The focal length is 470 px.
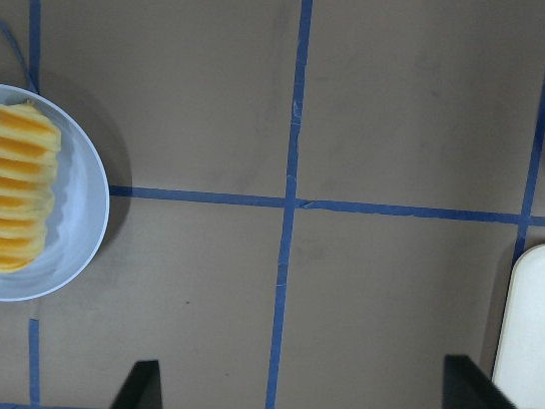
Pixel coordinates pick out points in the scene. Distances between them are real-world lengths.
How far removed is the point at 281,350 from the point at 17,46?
1.274 ft

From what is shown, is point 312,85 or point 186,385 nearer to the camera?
point 312,85

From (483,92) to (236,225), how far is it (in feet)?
0.883

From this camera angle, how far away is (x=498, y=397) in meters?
0.120

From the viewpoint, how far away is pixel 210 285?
0.471 metres

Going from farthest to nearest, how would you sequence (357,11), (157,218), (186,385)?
(186,385)
(157,218)
(357,11)

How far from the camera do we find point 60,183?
0.443 meters

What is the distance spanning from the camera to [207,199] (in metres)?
0.454

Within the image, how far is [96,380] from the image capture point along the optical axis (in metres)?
0.485

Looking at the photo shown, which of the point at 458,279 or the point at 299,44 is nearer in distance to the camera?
the point at 299,44

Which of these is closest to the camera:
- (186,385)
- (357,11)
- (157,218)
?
(357,11)

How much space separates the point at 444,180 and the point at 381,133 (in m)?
0.080

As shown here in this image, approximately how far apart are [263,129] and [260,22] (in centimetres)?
9.7

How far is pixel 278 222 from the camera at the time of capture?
46.2cm

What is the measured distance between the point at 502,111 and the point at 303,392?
0.349 metres

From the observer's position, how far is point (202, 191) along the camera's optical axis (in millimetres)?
453

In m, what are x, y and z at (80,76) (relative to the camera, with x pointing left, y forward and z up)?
(0.177, 0.426, 0.118)

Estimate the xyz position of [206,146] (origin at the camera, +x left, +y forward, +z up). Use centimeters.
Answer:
(6.3, 44.4, 5.5)

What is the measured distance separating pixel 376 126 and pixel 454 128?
0.076 m

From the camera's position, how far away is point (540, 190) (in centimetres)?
46.9

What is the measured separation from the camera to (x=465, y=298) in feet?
1.598

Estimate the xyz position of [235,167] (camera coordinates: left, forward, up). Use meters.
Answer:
(0.035, 0.450, 0.035)

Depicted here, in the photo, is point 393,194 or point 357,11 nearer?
point 357,11
